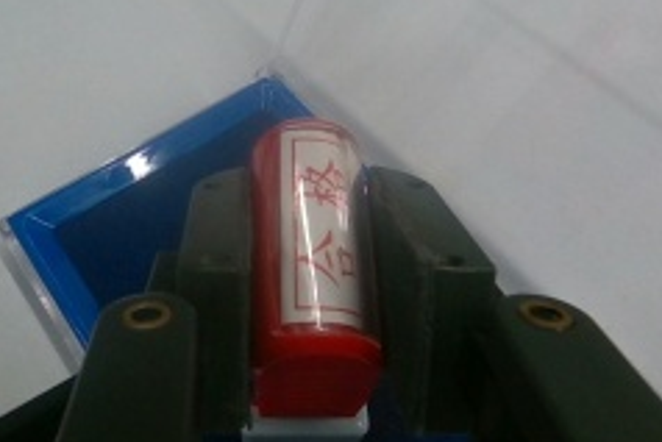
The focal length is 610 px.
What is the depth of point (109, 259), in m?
0.143
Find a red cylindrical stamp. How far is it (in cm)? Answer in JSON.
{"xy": [315, 346], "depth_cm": 8.3}
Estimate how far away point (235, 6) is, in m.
0.215
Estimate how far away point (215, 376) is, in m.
0.076
